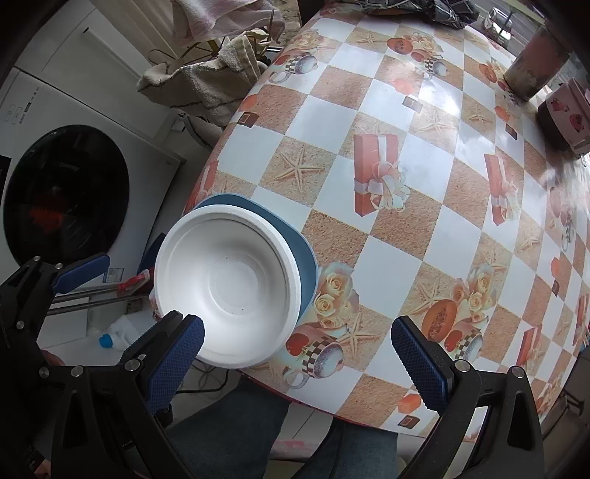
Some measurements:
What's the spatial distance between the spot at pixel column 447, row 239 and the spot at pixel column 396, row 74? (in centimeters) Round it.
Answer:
20 centimetres
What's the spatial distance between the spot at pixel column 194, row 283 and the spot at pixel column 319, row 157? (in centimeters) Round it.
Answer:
16 centimetres
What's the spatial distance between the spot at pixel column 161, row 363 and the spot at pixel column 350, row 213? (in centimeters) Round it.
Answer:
18 centimetres
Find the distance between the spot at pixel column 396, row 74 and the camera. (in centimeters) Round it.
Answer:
19 centimetres
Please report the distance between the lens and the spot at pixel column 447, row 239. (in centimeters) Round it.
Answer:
18 centimetres
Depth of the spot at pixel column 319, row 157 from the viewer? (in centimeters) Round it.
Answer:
20 centimetres
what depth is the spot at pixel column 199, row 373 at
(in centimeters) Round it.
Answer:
76 centimetres
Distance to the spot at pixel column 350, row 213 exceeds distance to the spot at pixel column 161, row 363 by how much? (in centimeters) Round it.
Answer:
13 centimetres
